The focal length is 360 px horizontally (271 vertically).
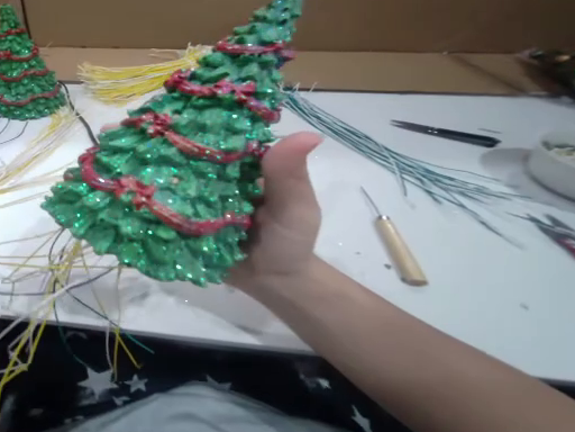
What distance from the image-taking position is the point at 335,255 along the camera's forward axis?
0.363m

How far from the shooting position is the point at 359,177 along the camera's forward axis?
0.441m

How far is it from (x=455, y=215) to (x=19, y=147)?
419mm

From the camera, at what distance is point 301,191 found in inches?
6.88

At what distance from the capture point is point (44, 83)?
33.2 cm

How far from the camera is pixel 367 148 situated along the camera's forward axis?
18.81 inches

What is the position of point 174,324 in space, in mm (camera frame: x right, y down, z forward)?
(-71, 99, 267)

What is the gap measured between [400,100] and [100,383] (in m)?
0.574

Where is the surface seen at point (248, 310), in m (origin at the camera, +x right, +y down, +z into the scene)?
(-0.027, 0.085, 0.292)

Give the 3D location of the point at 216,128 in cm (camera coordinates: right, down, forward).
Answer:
(-2.4, -4.7, 15.5)

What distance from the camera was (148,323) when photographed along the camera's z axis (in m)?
0.261

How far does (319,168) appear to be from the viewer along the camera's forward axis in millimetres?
440

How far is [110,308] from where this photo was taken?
0.761ft

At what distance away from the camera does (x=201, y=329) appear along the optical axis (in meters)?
0.273
